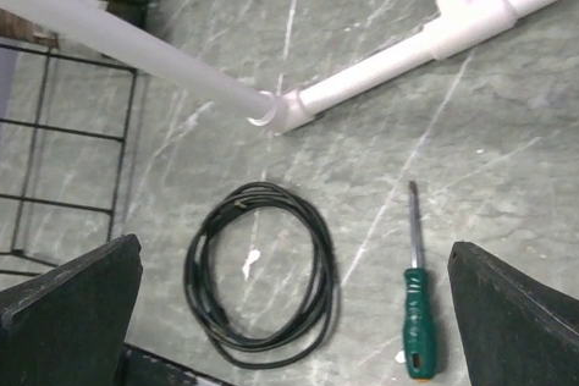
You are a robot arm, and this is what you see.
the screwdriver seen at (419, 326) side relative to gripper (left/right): right
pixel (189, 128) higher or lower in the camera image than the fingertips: higher
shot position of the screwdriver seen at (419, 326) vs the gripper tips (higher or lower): lower
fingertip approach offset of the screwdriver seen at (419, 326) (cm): 10.0
